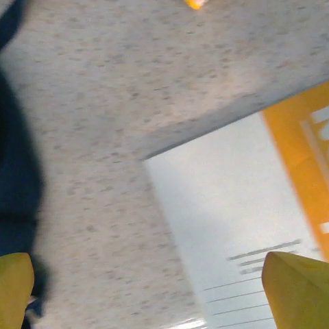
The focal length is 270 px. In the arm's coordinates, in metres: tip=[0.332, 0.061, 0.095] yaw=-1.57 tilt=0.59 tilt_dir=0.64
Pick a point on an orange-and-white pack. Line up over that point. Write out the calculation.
Orange-and-white pack: pixel (245, 219)
Spot straight below the gripper: (195, 222)
Offset right in the picture ≈ 0.030 m
Offset up in the picture ≈ 0.003 m
Picture right, in the arm's axes = (cos(yaw), sin(yaw)) = (cos(-1.57), sin(-1.57)) = (0.001, -1.000)
Picture up, in the arm's axes = (-sin(yaw), cos(yaw)) = (1.000, 0.001)
Move = offset right * picture right + offset up * picture up = 0.030 * (0.001, -1.000) + 0.003 * (1.000, 0.001) = (0.003, -0.030) m
Target = tip + move = (0.332, 0.061) + (0.003, -0.030) = (0.335, 0.031) m
Distance to move = sqrt(0.003^2 + (-0.030)^2) = 0.030 m
Already lined up (within 0.02 m)? 0.030 >= 0.02, so no
